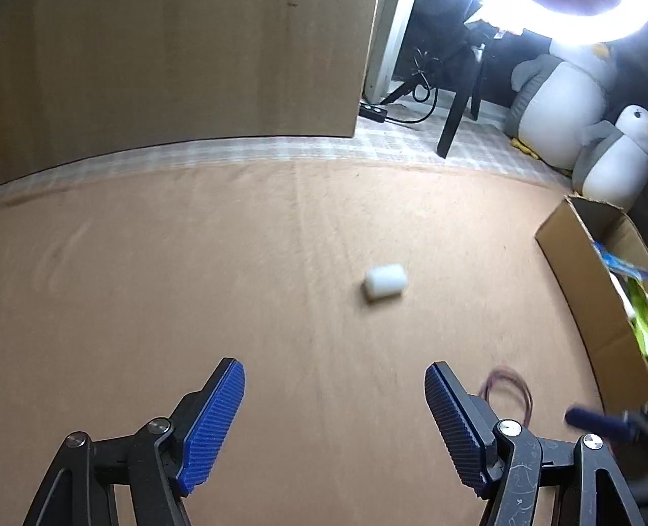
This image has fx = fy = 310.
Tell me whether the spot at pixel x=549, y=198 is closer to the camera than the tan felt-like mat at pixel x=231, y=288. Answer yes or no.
no
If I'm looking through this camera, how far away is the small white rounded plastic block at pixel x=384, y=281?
about 21.7 cm
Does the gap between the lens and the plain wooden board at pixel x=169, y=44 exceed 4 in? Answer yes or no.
yes
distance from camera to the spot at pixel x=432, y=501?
about 14.1 cm
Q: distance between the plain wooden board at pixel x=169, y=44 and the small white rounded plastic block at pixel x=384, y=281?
about 30.3 cm
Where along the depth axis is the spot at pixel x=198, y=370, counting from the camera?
about 17.5 cm
